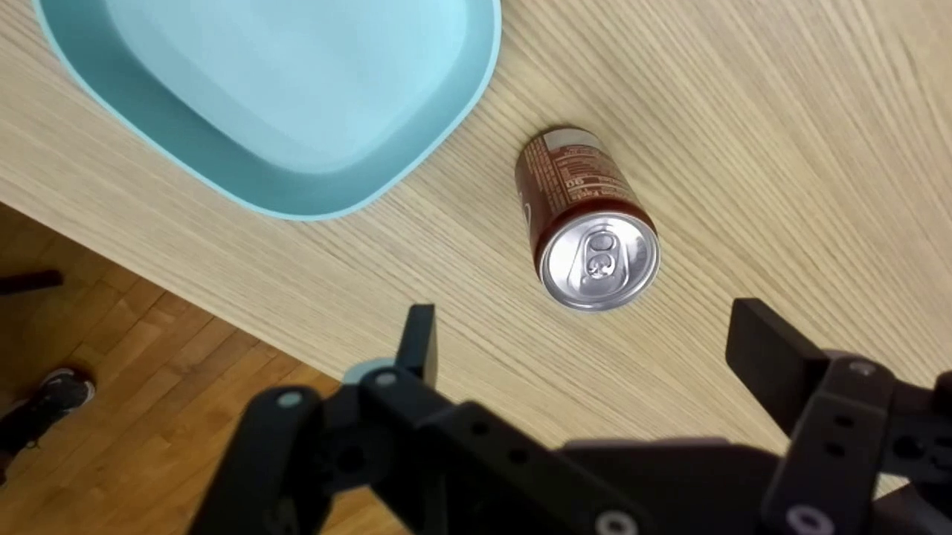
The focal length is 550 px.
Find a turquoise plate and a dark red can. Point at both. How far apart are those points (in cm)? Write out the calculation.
Turquoise plate: pixel (291, 73), depth ≈ 28.3 cm
Dark red can: pixel (583, 215), depth ≈ 22.4 cm
Gap in the image plane ≈ 16.1 cm
Depth gap = 28.3 − 22.4 = 5.9 cm
Total distance = √(gap in the image plane² + depth gap²) = √(16.1² + 5.9²) = 17.1 cm
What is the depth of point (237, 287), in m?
0.36
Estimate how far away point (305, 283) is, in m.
0.36
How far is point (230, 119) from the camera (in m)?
0.29
